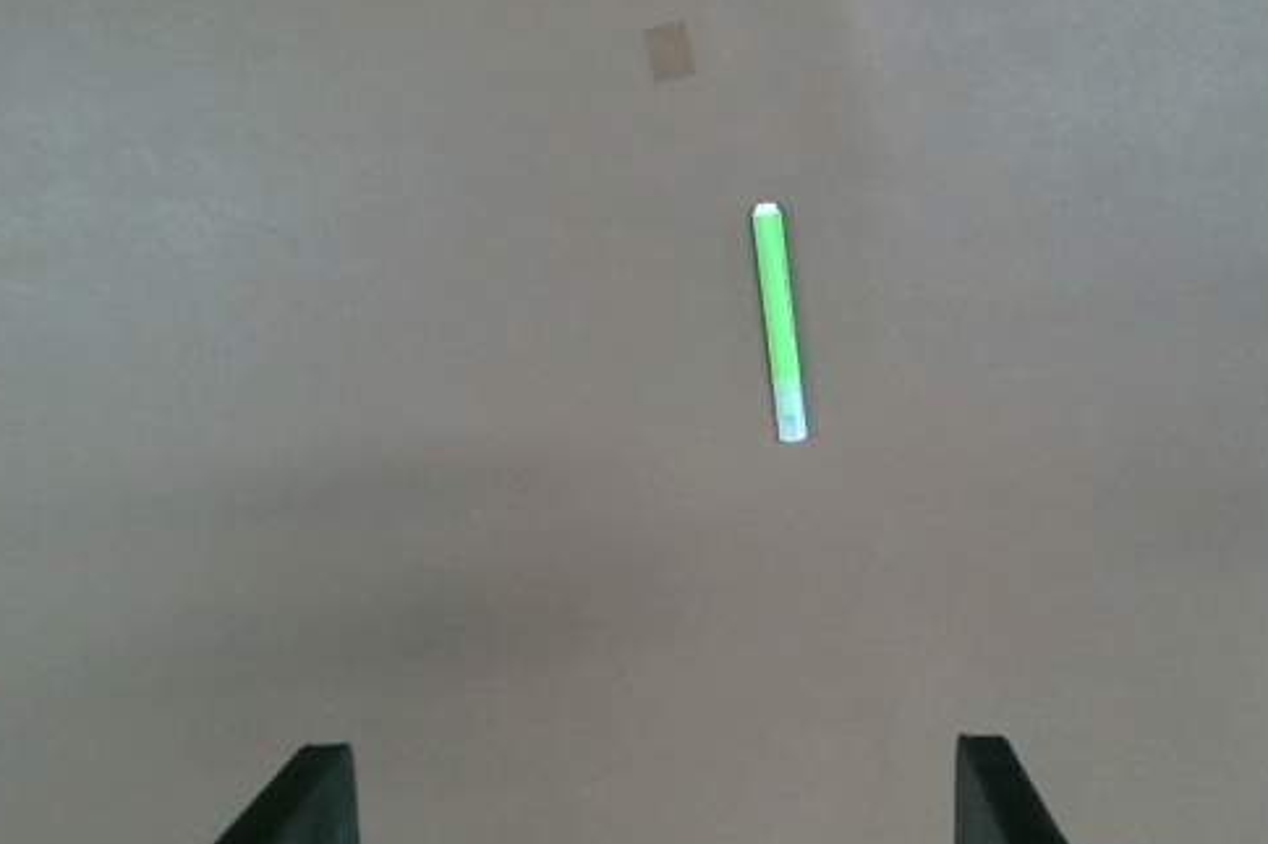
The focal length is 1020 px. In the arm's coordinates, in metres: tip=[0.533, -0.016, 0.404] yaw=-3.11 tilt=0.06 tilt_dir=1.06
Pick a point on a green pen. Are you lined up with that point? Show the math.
Green pen: pixel (764, 218)
Spot straight below the gripper: (728, 384)
Offset right in the image ≈ 0.022 m
Offset up in the image ≈ 0.092 m
Image right, in the arm's axes = (cos(yaw), sin(yaw)) = (cos(-3.11), sin(-3.11)) = (-1.000, -0.032)
Image up, in the arm's axes = (-sin(yaw), cos(yaw)) = (0.032, -1.000)
Move = offset right × image right + offset up × image up = 0.022 × (-1.000, -0.032) + 0.092 × (0.032, -1.000) = (-0.019, -0.093) m
New position = tip + move = (0.533, -0.016) + (-0.019, -0.093) = (0.514, -0.109) m
Distance to move = √((-0.019)² + (-0.093)²) = 0.095 m
Lined up (within 0.02 m)? 0.095 ≥ 0.02, so no
